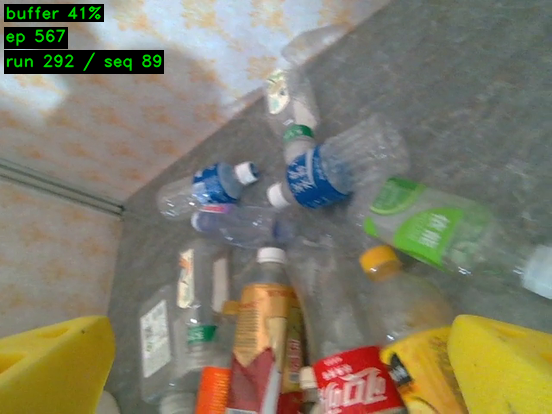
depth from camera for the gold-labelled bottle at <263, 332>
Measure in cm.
31.8 cm
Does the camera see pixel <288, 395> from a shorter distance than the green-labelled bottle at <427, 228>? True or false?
False
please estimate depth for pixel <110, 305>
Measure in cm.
69.8 cm
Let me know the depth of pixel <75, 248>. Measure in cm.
78.8 cm
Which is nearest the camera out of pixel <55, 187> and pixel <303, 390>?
Pixel <303, 390>
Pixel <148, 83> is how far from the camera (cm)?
56.1 cm
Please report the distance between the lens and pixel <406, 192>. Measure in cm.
27.5 cm
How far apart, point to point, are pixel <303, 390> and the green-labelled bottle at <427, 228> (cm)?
18.3 cm
